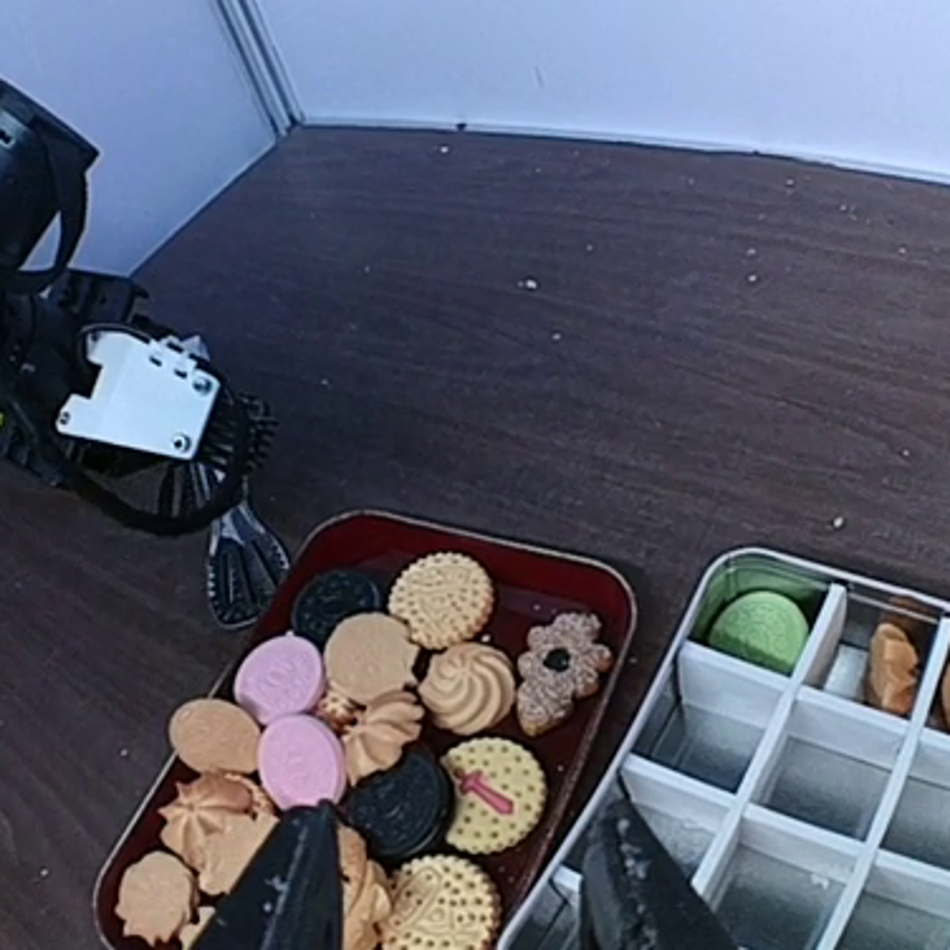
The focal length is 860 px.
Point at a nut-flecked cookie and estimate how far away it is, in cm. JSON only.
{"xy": [440, 597], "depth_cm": 37.2}
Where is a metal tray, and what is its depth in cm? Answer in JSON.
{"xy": [877, 855], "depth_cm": 21.0}
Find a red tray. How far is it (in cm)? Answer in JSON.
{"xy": [541, 584], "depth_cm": 37.0}
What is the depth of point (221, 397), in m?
0.347
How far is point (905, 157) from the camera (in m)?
0.531
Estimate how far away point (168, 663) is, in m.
0.404
